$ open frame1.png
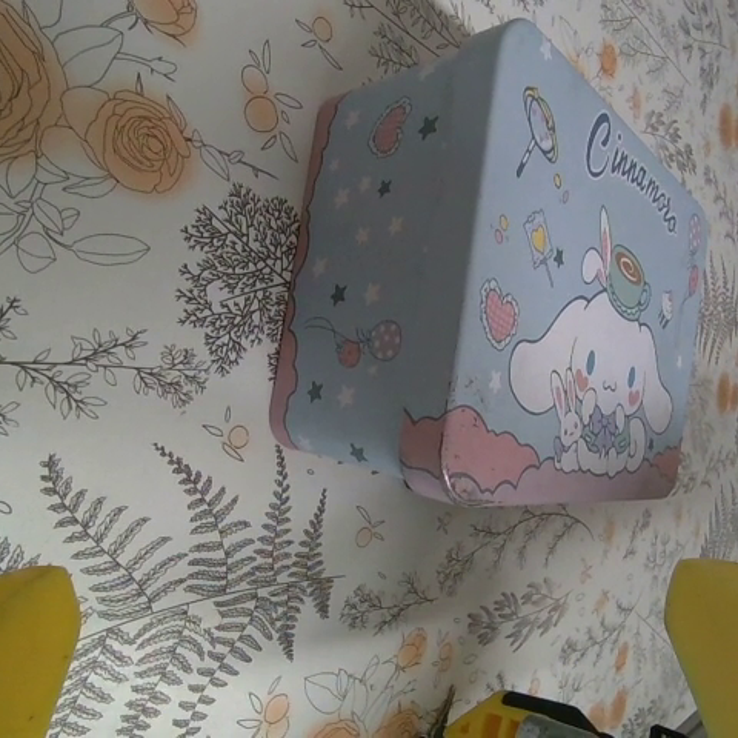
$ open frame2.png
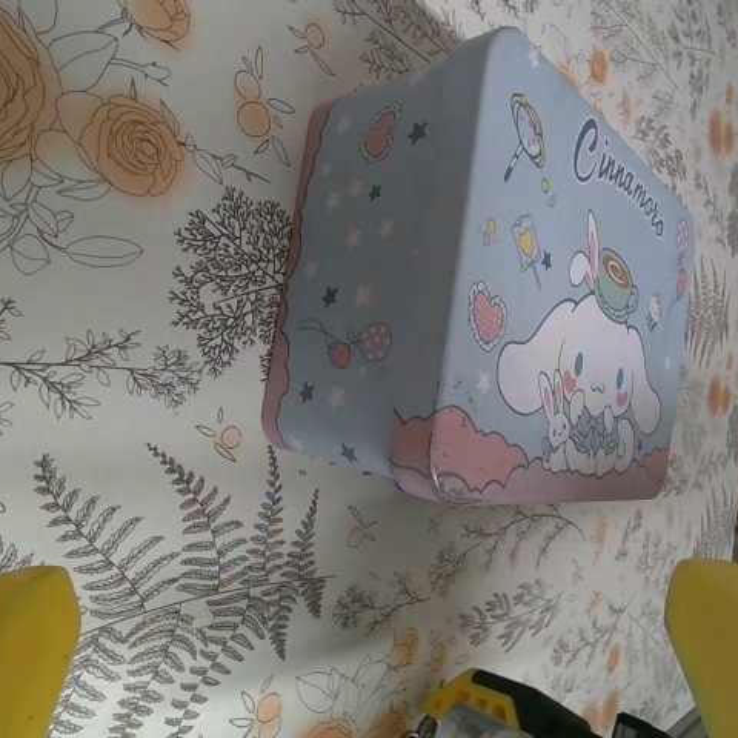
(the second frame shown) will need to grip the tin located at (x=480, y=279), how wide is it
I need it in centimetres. 12.7 cm.
